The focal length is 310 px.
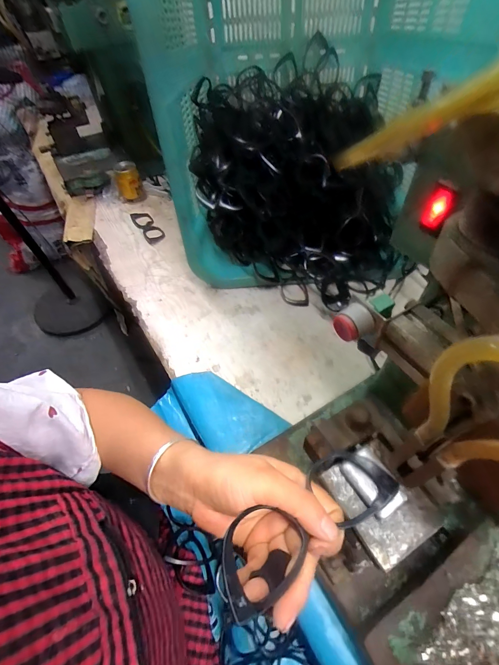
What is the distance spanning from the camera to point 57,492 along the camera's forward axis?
0.899ft

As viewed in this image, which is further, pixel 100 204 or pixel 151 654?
pixel 100 204

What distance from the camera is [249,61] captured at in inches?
27.46

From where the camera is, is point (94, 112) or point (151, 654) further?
point (94, 112)

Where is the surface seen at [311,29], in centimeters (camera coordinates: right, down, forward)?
(13.6, -66.6, 67.7)

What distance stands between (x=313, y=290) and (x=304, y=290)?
0.063 feet

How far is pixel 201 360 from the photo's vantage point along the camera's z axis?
1.913 feet

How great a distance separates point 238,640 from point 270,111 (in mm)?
997

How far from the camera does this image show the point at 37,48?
76.8 centimetres

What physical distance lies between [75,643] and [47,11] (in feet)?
3.748

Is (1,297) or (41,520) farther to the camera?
(1,297)

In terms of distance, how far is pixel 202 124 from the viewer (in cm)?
70.4

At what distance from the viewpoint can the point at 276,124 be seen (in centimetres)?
68.5

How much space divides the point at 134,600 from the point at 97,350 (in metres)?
1.614

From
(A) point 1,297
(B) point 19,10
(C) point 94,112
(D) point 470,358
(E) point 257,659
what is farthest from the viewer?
(A) point 1,297

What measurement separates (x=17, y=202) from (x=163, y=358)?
1.570 m

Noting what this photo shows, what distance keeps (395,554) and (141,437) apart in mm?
240

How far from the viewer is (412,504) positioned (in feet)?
0.813

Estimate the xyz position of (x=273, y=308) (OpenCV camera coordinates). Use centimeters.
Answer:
(5.3, -5.3, 67.0)

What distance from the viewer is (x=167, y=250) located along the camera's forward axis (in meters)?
0.807

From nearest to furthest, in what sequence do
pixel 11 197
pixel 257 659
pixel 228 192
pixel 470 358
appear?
pixel 470 358 → pixel 257 659 → pixel 228 192 → pixel 11 197

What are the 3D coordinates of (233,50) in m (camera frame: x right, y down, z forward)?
(-0.035, -0.628, 0.687)

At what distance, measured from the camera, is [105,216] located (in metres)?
0.893
